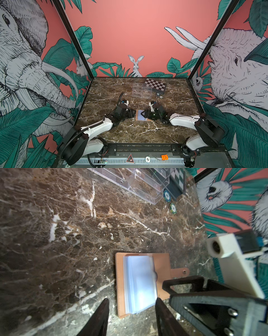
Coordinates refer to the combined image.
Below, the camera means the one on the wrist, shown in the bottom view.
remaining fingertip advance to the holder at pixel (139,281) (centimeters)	8
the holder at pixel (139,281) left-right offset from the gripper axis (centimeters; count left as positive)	-2
